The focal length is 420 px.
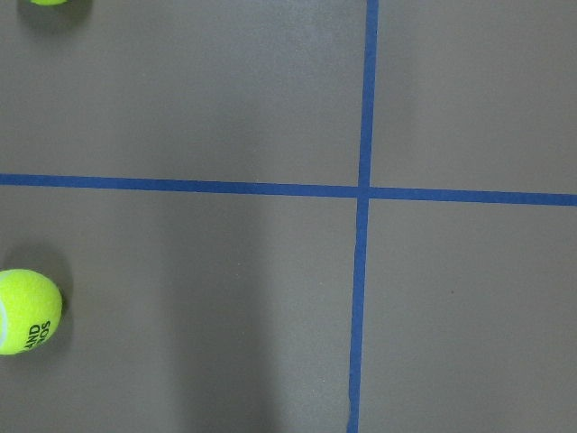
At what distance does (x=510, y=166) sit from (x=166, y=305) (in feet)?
1.07

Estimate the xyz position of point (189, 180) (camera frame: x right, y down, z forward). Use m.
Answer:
(-0.088, -0.030, 0.370)

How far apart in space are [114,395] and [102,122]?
0.811ft

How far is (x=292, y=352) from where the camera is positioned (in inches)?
14.63

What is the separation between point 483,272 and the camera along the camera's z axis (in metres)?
0.36

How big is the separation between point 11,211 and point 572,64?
20.18 inches

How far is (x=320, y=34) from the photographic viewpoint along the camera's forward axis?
36.2cm

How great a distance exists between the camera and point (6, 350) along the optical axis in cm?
31.9

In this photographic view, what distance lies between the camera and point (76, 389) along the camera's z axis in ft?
1.24

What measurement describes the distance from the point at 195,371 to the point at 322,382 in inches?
4.52

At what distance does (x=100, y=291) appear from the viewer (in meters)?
0.38

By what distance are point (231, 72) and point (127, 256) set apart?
18.8cm

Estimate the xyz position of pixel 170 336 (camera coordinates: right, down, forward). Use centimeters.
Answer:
(-10.6, 10.9, 37.5)

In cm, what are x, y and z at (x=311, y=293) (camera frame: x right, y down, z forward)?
(2.0, 7.0, 37.0)

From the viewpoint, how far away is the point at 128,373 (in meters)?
0.38

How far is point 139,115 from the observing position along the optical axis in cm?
36.9

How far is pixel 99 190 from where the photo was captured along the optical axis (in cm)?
37.3

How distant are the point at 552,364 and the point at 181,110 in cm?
39.7
